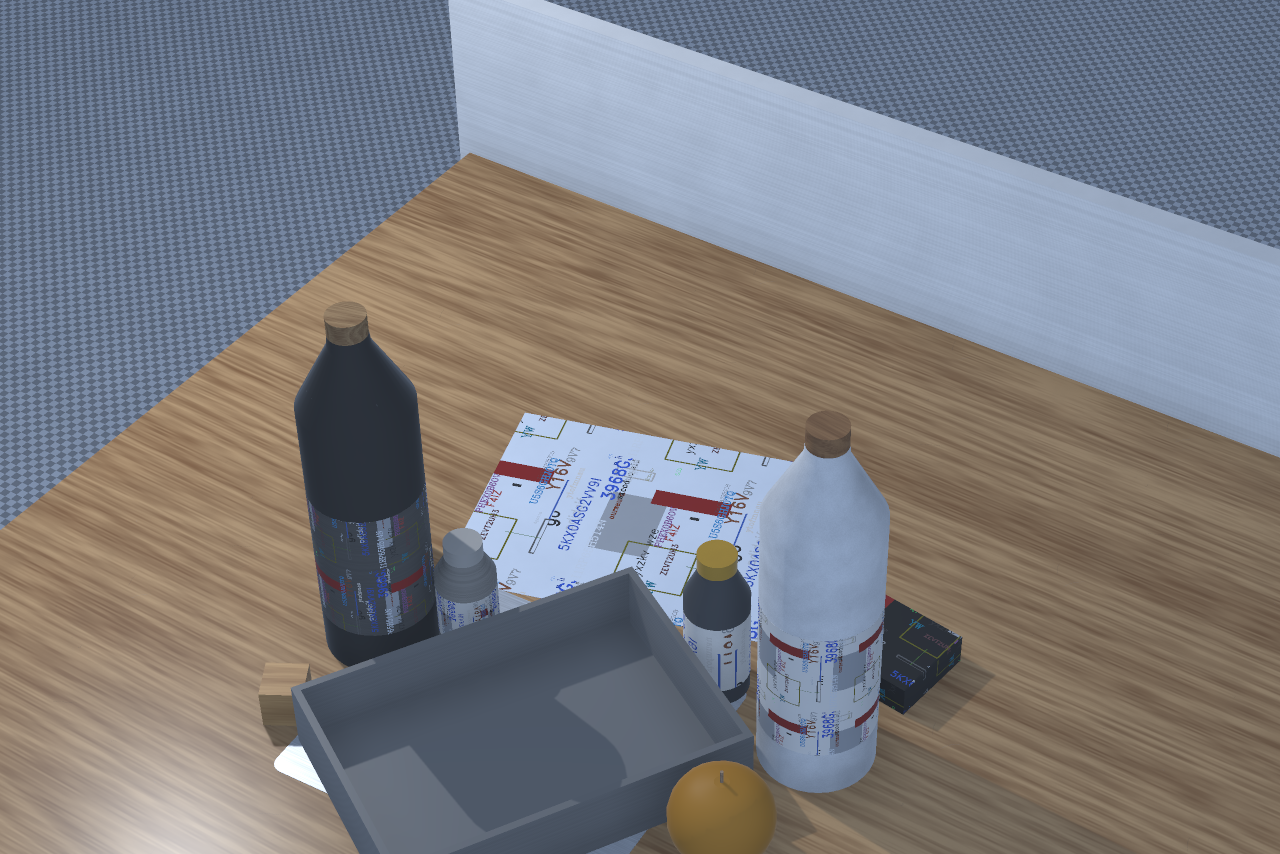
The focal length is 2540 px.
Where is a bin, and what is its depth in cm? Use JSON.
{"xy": [520, 728], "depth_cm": 187.9}
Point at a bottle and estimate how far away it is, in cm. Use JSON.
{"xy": [821, 614], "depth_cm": 171.4}
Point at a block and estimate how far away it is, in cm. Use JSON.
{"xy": [280, 691], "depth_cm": 187.2}
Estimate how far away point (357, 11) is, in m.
3.834
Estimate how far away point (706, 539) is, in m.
2.036
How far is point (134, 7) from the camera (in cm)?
385.5
